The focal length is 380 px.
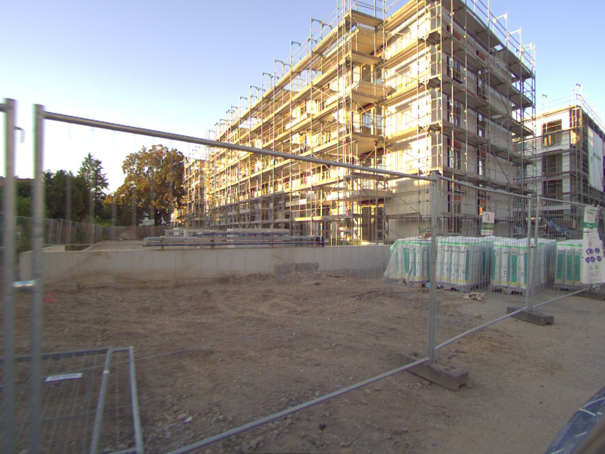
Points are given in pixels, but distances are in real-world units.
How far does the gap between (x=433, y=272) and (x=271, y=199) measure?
22798mm

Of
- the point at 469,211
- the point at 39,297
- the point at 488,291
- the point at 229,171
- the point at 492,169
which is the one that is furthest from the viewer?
the point at 229,171

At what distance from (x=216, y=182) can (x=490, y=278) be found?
1811 inches

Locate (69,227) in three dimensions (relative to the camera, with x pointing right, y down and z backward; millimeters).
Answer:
(-21909, 101, -34519)

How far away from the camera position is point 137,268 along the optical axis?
8981 millimetres

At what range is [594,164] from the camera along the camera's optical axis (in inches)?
1547

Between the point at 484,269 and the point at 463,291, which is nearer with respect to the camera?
the point at 463,291

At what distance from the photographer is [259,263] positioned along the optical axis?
10.4m

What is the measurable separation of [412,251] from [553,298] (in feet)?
9.78

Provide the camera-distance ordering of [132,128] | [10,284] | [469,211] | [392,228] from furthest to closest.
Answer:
[392,228], [469,211], [10,284], [132,128]

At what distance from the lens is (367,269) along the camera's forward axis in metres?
12.0

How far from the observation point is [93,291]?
26.5 ft

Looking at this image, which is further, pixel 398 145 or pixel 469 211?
pixel 398 145

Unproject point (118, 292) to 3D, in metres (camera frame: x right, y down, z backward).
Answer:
(-4.16, 1.42, -8.38)

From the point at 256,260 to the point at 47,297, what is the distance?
16.1ft

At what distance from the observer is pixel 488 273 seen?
9637 millimetres

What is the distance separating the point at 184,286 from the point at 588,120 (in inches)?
1912

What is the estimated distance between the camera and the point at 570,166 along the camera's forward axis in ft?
123

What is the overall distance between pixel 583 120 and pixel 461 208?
82.8ft

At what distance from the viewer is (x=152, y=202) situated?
6278cm

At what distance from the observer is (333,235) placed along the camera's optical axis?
26.7 metres

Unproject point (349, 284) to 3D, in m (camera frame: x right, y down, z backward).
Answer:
(1.18, 1.40, -9.53)
